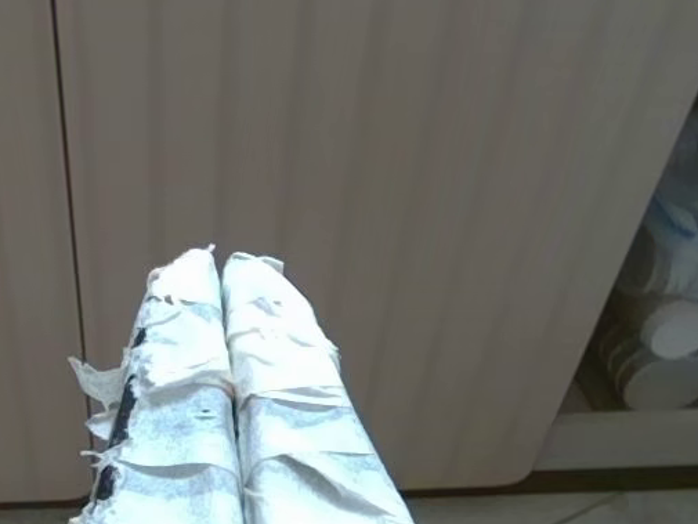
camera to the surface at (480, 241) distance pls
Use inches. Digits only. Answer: 28.2
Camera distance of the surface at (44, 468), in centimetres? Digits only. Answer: 78.9
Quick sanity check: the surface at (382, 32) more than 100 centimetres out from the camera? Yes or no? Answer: no
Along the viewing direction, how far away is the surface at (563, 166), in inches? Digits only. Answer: 27.0
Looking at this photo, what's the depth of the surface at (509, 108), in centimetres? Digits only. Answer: 64.5
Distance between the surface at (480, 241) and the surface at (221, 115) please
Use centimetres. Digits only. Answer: 22.8
